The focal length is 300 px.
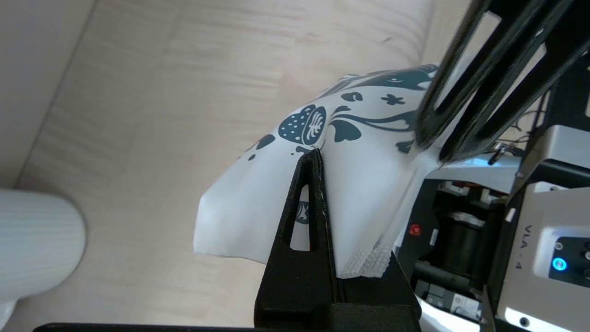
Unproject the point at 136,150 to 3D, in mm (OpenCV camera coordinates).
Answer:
(-157, -20, 296)

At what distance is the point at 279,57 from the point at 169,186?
166mm

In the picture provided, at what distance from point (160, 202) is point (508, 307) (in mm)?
447

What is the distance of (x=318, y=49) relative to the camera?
299mm

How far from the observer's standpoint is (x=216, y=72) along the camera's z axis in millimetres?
304

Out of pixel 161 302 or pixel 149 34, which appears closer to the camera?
pixel 161 302

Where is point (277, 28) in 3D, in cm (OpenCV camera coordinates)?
(-1.7, -14.6, 30.6)

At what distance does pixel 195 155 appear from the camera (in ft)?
0.955

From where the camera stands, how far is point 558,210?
353 mm

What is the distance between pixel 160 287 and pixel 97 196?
0.358ft

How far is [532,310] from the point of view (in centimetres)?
34.8

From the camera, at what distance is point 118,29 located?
0.320m

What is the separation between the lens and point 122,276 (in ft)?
0.903

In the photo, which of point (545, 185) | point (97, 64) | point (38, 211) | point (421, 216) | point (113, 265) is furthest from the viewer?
point (421, 216)

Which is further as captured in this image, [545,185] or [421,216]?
[421,216]

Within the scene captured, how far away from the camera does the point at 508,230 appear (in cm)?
43.7

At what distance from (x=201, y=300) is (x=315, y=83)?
0.228 m
